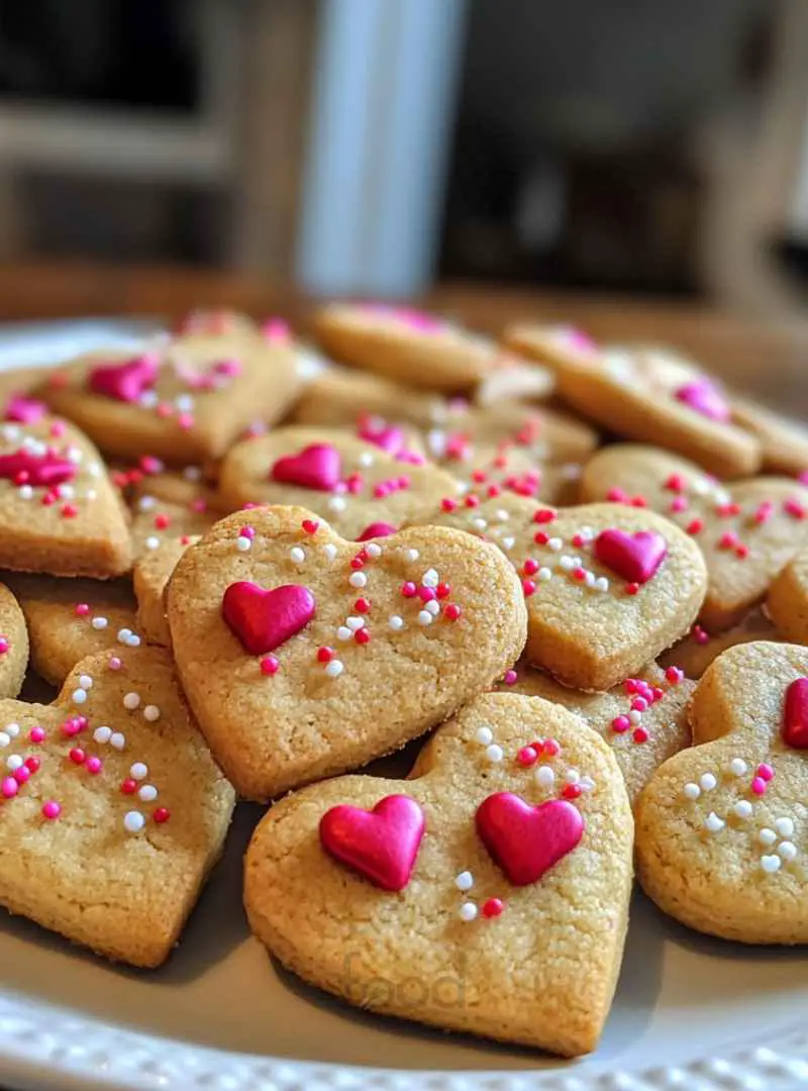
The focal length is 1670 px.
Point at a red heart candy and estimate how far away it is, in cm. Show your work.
Position in the image: (526, 834)
Edge pixels: (477, 828), (579, 840)
Size in pixels = sqrt((579 - 477)^2 + (840 - 828)^2) = 103 px
Real size: about 1.4 cm
Depth = focal length * real size / size in pixels = 1670 * 1.4 / 103 = 22.7 cm
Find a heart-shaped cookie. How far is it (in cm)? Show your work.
Position in the image: (461, 881)
Edge pixels: (247, 907), (630, 861)
Size in pixels = sqrt((630 - 247)^2 + (907 - 861)^2) = 386 px
Real size: about 5.2 cm
Depth = focal length * real size / size in pixels = 1670 * 5.2 / 386 = 22.5 cm
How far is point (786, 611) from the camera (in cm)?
27.8
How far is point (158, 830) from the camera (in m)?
0.236
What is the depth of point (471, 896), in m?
0.227
